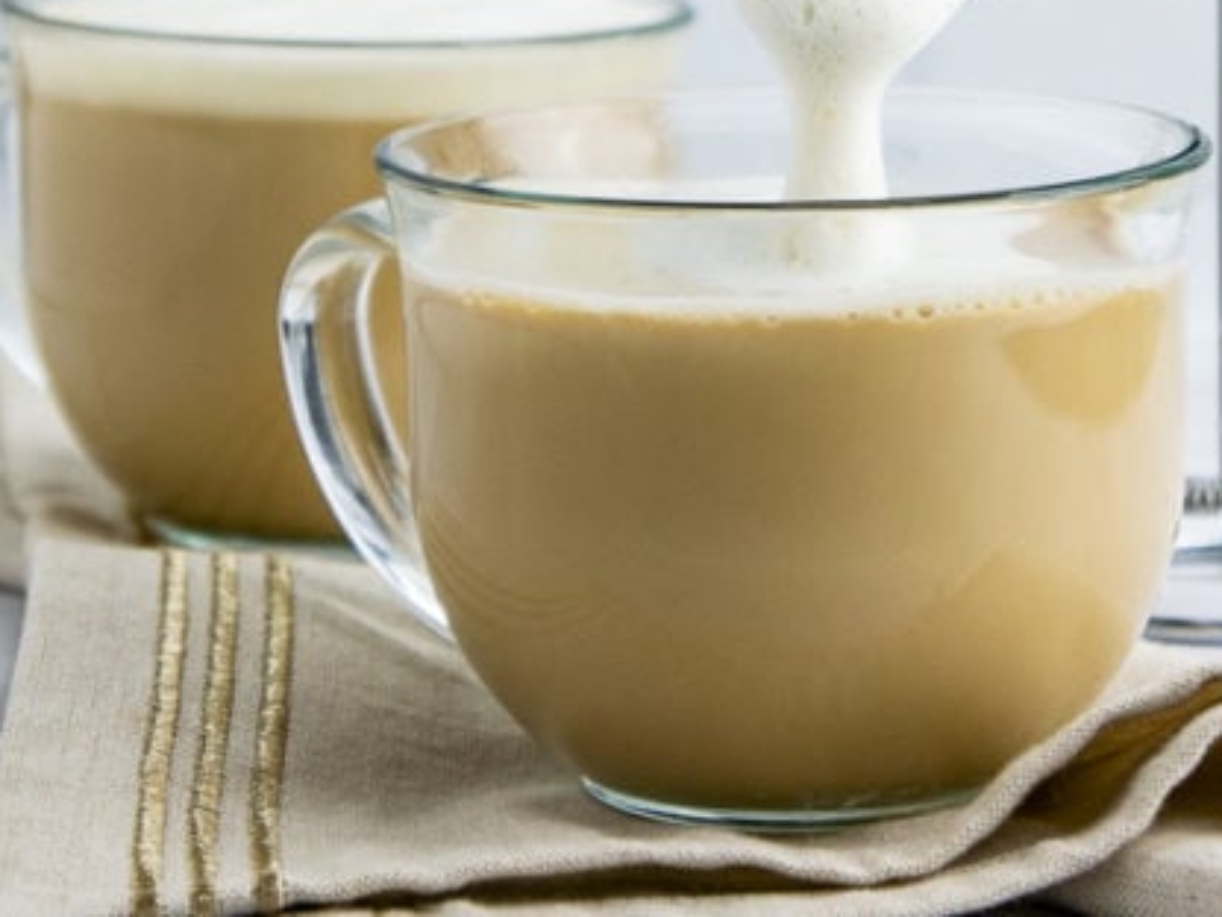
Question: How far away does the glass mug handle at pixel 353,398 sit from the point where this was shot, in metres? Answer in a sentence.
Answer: The camera is 0.766 m from the glass mug handle at pixel 353,398.

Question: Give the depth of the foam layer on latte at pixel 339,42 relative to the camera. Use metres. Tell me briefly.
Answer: Depth: 0.831 m.

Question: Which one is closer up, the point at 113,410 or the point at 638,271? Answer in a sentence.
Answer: That's the point at 638,271.

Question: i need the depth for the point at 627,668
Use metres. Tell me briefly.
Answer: Close to 0.701 m.

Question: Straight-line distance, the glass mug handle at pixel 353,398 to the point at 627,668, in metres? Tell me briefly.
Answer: Close to 0.085 m.

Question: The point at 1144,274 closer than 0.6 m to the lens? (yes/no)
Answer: no

